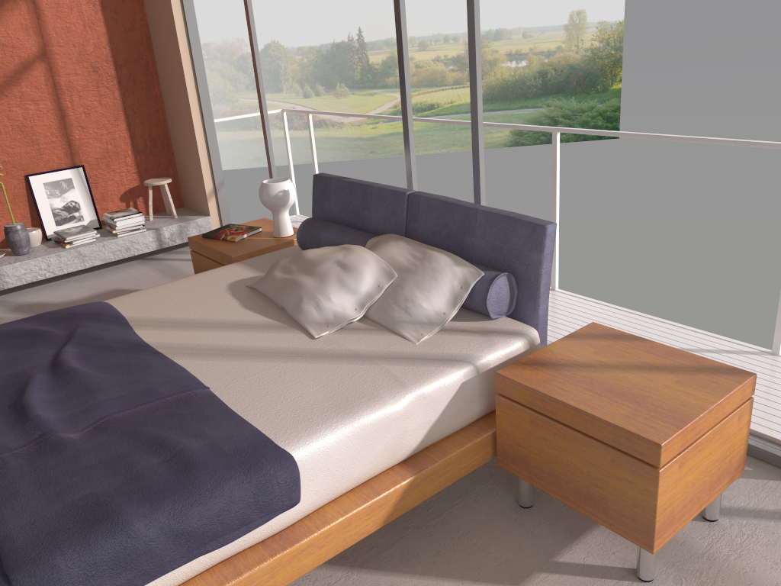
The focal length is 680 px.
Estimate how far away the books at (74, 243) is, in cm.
556.7
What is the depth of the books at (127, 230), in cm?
577.8
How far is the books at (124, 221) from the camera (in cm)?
574.4
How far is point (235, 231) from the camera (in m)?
4.256
